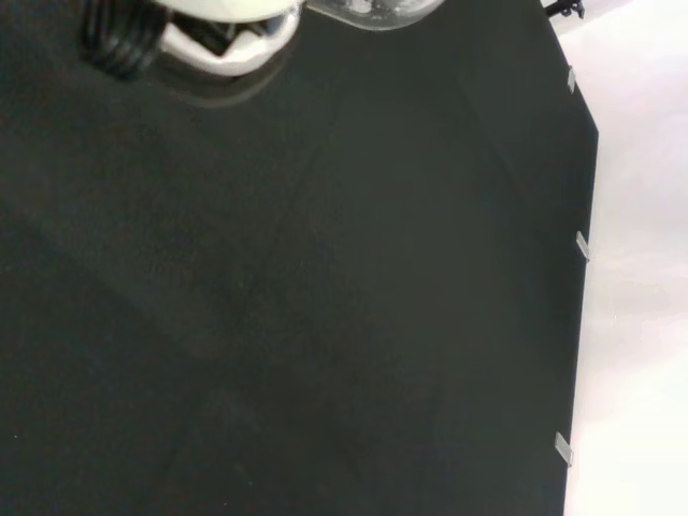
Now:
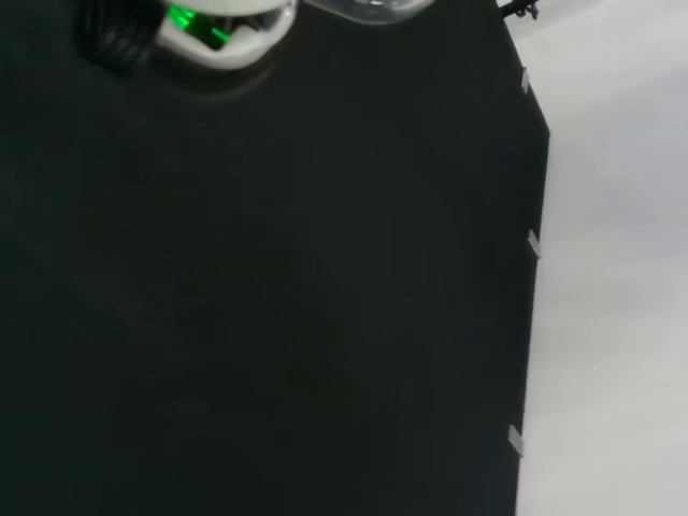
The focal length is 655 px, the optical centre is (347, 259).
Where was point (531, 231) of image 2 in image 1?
[579, 233]
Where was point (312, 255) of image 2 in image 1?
[346, 251]
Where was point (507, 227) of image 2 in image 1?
[553, 228]
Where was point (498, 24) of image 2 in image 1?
[540, 22]
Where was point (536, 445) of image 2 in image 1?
[587, 453]
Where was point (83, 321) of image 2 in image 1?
[112, 311]
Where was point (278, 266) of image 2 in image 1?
[311, 261]
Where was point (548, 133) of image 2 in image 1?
[597, 133]
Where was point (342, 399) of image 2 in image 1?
[378, 398]
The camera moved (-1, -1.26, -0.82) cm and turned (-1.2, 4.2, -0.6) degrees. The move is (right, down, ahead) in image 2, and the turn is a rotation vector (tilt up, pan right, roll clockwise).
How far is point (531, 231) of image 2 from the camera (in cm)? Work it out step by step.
Same point in image 1: (579, 233)
Lens distortion: small
Corrected for the turn = (579, 233) rotated by (1.2, -4.2, 0.6) degrees = (527, 222)
Parallax in y = 222 - 231 = -9 px, too small to triangulate
Estimated depth ≈ 94.7 cm
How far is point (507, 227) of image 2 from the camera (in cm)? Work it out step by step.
Same point in image 1: (553, 228)
Lens distortion: small
Corrected for the turn = (553, 228) rotated by (1.2, -4.2, 0.6) degrees = (502, 217)
Parallax in y = 217 - 227 = -10 px
Pixels from centre = 217 - 259 = -42 px
Depth = (focal length × move down - pixels from centre × move ahead) / parallax = (655 × (-1.26) - (-42) × (-0.82)) / (-10) = (-825.3 - 34.44) / (-10) = -859.74 / (-10) = 86.0 cm
